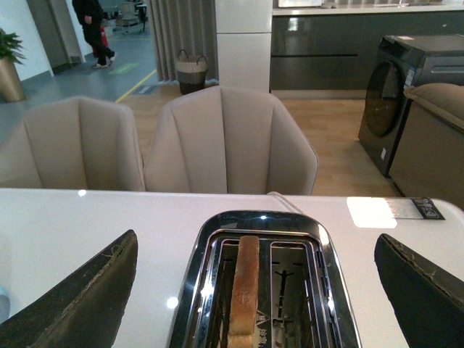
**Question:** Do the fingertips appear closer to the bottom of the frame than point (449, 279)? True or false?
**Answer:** False.

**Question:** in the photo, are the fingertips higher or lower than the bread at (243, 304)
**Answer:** Higher.

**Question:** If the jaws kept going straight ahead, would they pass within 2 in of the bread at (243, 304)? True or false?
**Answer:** False.

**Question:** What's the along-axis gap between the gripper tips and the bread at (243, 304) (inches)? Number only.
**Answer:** 2.1

